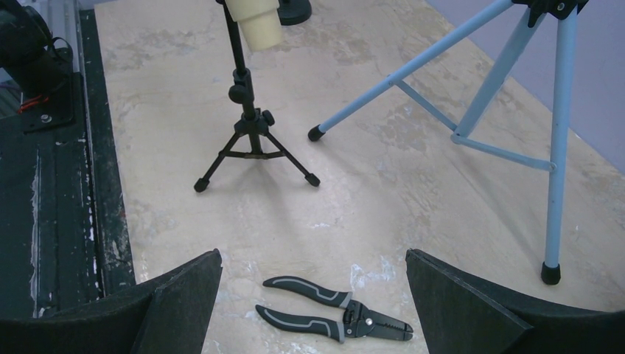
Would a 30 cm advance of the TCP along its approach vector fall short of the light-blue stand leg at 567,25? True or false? False
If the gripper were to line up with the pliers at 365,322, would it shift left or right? Right
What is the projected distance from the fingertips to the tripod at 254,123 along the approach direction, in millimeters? Roughly 258 mm
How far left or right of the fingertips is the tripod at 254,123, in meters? 0.073 m left
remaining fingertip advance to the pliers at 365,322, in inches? Roughly 2.8 in
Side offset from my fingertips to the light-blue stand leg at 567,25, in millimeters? 228 mm right
